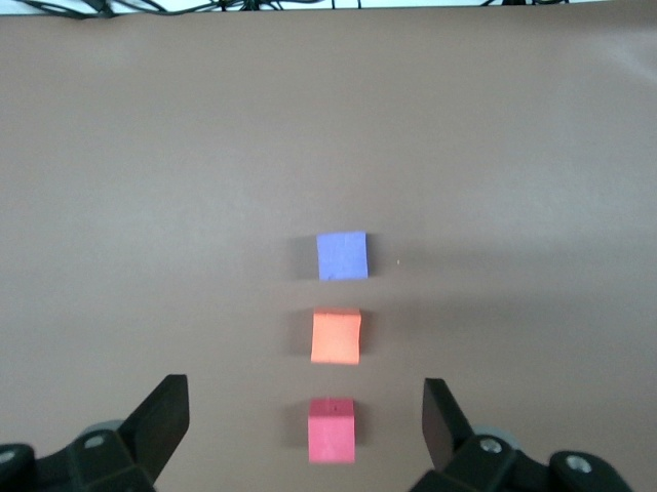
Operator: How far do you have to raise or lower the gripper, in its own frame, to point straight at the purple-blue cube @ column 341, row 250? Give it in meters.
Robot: 0.03m up
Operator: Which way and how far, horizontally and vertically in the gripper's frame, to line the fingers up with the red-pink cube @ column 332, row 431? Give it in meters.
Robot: 0.01m to the right, then 0.20m down
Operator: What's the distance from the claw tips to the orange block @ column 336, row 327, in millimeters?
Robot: 350mm
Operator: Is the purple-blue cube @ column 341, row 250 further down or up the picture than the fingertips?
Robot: up
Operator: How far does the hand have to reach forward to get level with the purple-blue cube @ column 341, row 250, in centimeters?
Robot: 35cm
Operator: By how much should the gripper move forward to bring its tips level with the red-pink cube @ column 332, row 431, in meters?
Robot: 0.33m
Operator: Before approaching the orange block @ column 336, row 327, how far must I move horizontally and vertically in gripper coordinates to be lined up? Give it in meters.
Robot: 0.02m to the right, then 0.07m down
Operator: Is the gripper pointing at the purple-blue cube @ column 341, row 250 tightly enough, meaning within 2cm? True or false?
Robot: false
